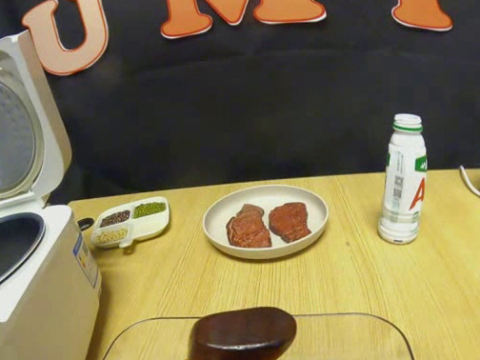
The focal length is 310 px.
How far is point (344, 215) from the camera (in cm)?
49.8
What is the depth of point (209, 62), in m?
0.61
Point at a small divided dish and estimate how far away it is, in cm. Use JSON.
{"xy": [132, 222], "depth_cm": 60.0}
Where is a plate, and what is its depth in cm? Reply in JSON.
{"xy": [268, 195], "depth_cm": 58.2}
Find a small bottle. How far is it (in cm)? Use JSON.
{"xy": [408, 148], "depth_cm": 32.6}
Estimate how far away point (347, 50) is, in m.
0.52
